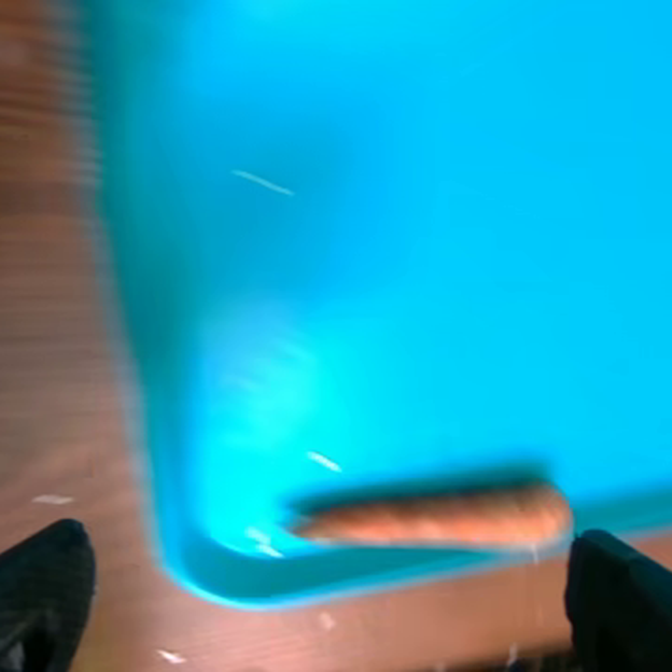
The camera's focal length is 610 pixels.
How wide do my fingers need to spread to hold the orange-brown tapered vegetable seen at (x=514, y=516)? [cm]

Just about 2.0 centimeters.

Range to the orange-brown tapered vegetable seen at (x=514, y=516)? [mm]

Somewhere near 246 millimeters.

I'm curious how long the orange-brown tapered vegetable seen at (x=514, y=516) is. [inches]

It comes to about 4.3 inches.

